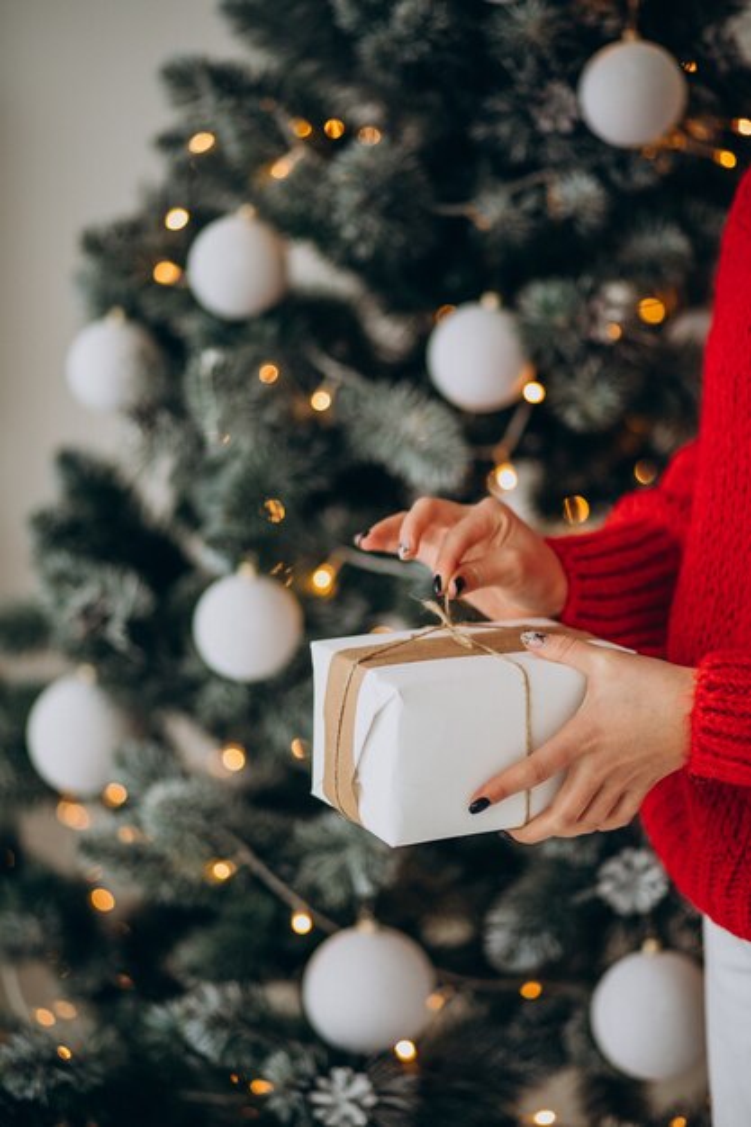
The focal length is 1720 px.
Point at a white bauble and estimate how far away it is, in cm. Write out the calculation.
Pixel: (368, 989)
Opposite edges: (307, 1012), (431, 965)
Size in pixels = √((431 − 307)² + (1012 − 965)²) = 133 px
Physical size ≈ 11.1 cm
Distance from the camera = focal length × physical size / size in pixels = 1720 × 11.1 / 133 = 143.5 cm
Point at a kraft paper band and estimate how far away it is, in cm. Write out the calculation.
Pixel: (391, 656)
Opposite edges: (325, 742), (548, 627)
Size in pixels = √((548 − 325)² + (742 − 627)²) = 251 px
Physical size ≈ 14.5 cm
Distance from the camera = focal length × physical size / size in pixels = 1720 × 14.5 / 251 = 99.4 cm
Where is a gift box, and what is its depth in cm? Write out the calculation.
Pixel: (434, 724)
Opposite edges: (316, 760), (582, 685)
Size in pixels = √((582 − 316)² + (760 − 685)²) = 276 px
Physical size ≈ 15.6 cm
Distance from the camera = focal length × physical size / size in pixels = 1720 × 15.6 / 276 = 97.2 cm
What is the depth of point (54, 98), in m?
1.776
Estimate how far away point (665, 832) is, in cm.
113.1
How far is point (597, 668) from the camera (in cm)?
97.4
